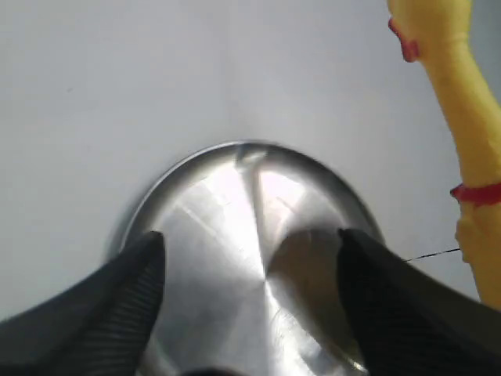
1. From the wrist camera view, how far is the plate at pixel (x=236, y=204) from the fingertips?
About 23.2 cm from the plate at pixel (x=236, y=204).
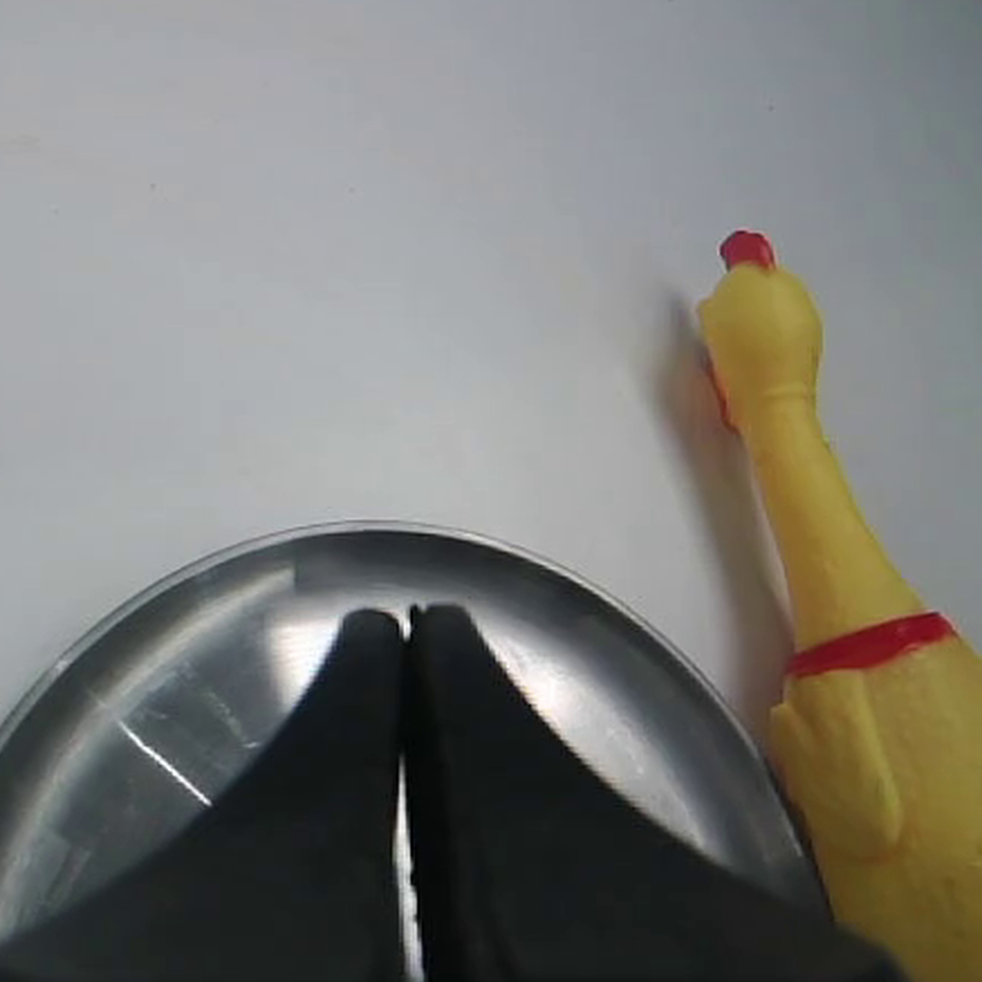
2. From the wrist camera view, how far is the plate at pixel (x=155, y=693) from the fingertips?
About 21.5 cm from the plate at pixel (x=155, y=693).
